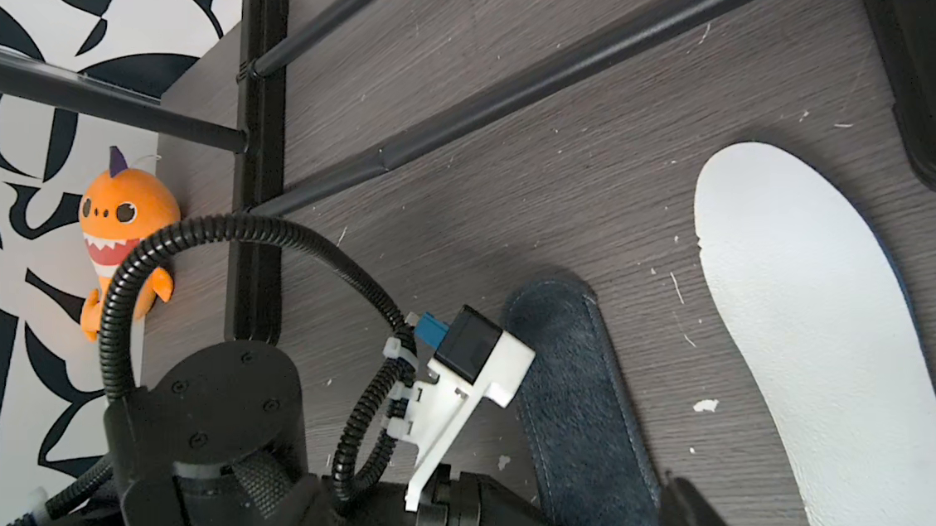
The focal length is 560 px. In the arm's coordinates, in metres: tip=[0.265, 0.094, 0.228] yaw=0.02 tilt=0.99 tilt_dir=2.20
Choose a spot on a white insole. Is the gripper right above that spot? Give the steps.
White insole: pixel (805, 287)
Going straight down, the gripper lands at: (814, 420)
Offset right in the image ~ 0.004 m
Offset up in the image ~ 0.053 m
Image right, in the arm's axes = (cos(yaw), sin(yaw)) = (cos(0.02), sin(0.02)) = (1.000, 0.020)
Image up, in the arm's axes = (-sin(yaw), cos(yaw)) = (-0.020, 1.000)
Move = offset right * image right + offset up * image up = 0.004 * (1.000, 0.020) + 0.053 * (-0.020, 1.000) = (0.003, 0.053) m
New position = tip + move = (0.265, 0.094) + (0.003, 0.053) = (0.268, 0.147) m
Distance to move = sqrt(0.003**2 + 0.053**2) = 0.053 m
Lined up (within 0.02 m)? 0.053 >= 0.02, so no
